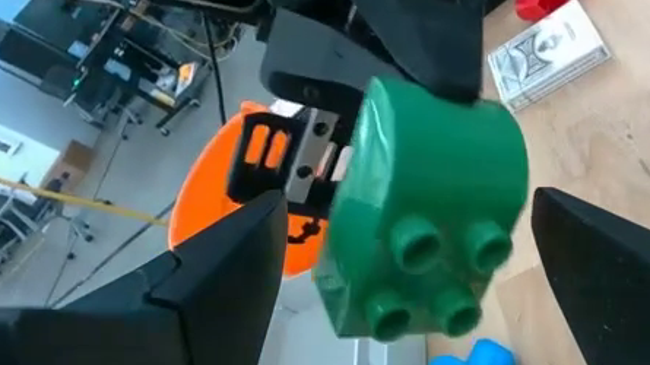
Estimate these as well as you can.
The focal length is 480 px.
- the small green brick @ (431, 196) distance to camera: 8.9 centimetres.
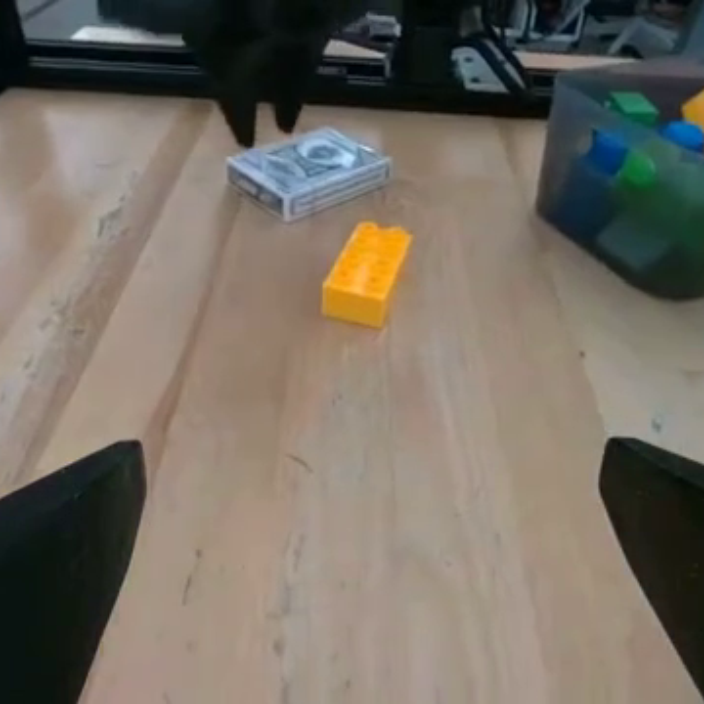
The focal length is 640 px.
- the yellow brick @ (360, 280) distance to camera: 31.8 centimetres.
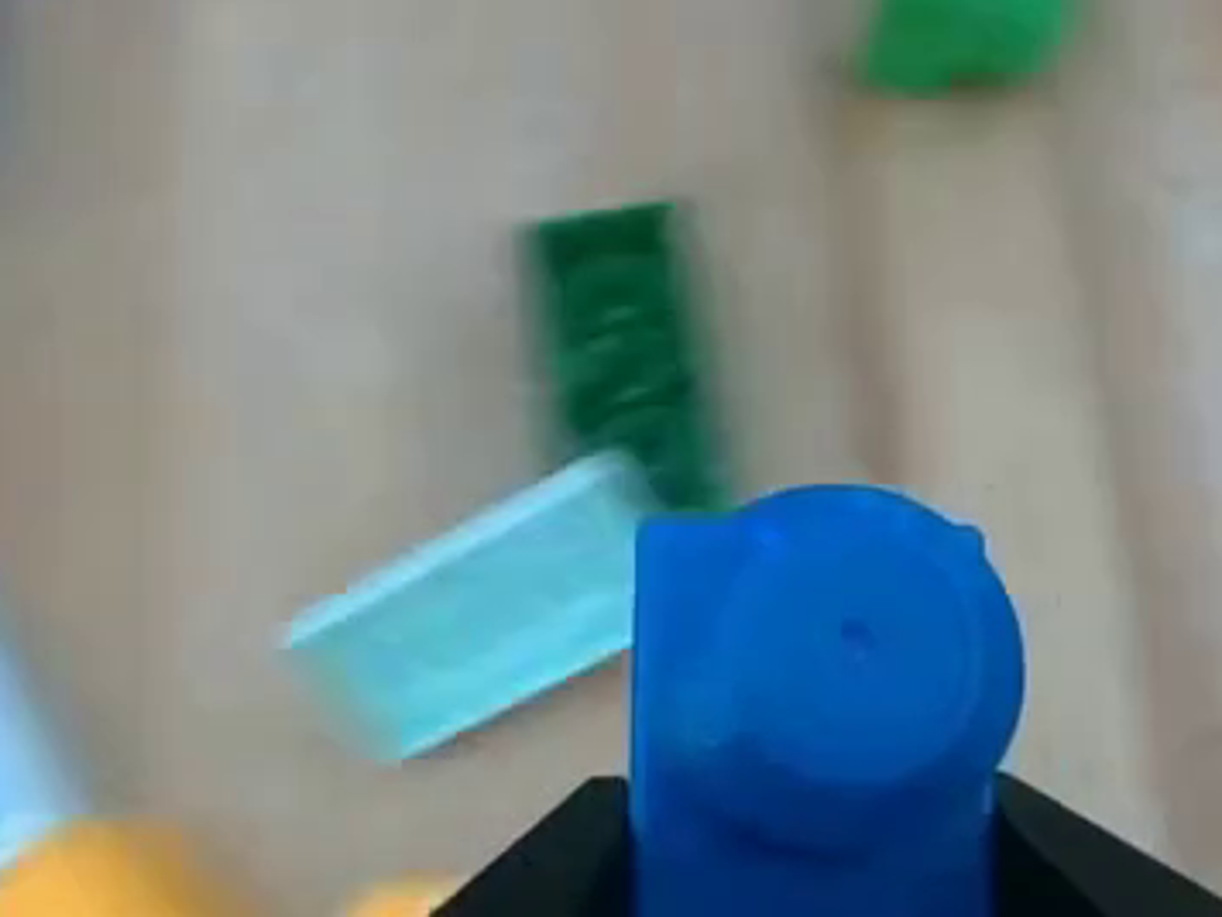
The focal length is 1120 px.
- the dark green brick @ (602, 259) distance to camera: 20.8 centimetres.
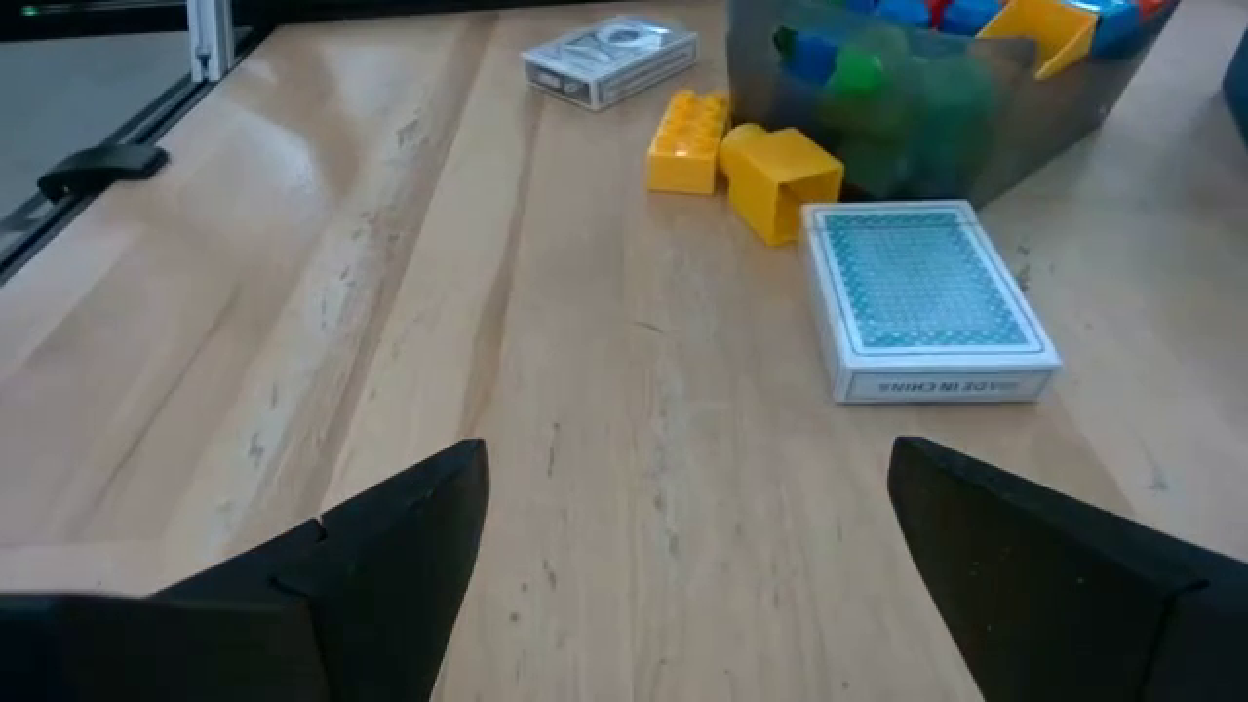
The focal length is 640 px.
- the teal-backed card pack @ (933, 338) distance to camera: 20.1 centimetres.
